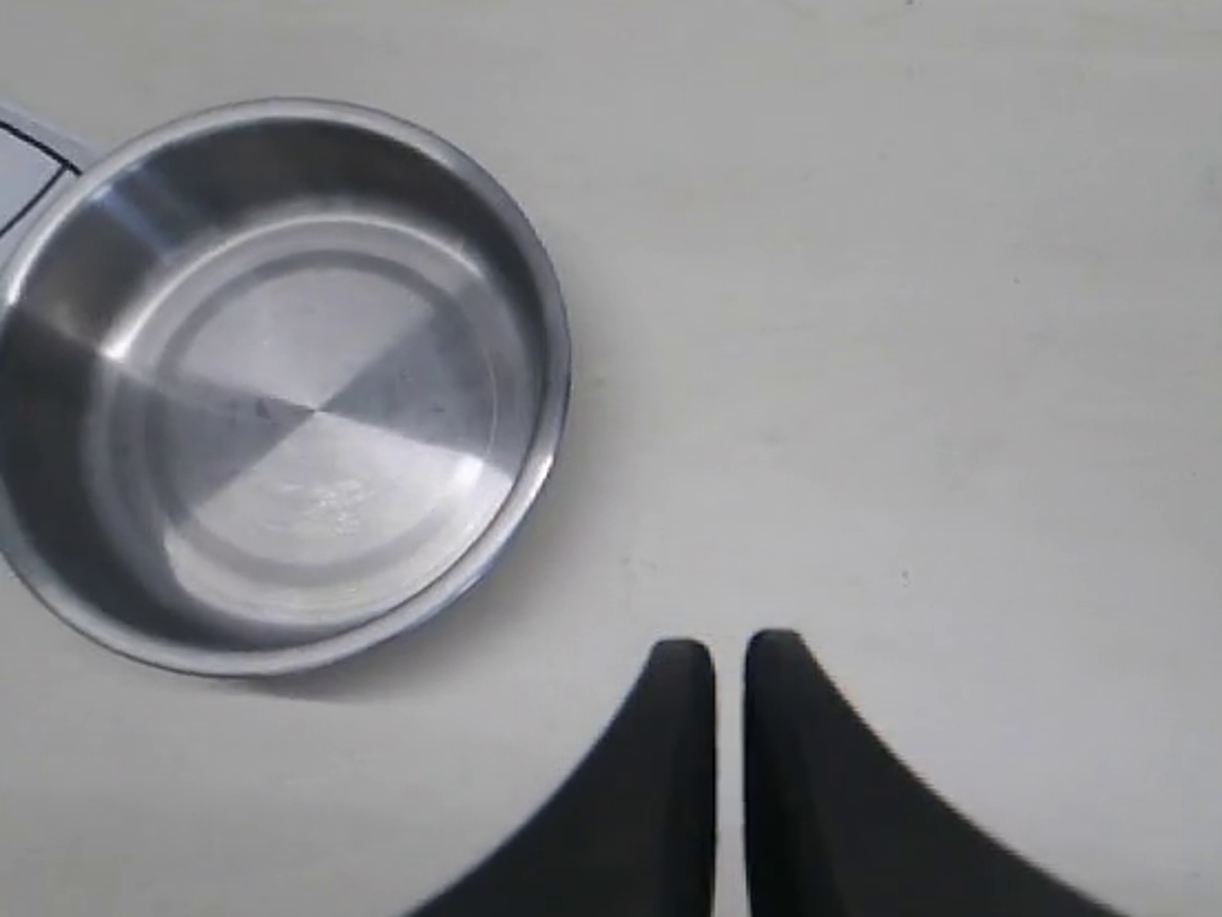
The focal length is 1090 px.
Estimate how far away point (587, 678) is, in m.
0.35
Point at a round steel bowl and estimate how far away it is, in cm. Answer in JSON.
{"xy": [275, 344], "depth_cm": 37.4}
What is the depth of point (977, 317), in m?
0.37
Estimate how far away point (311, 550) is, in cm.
35.7
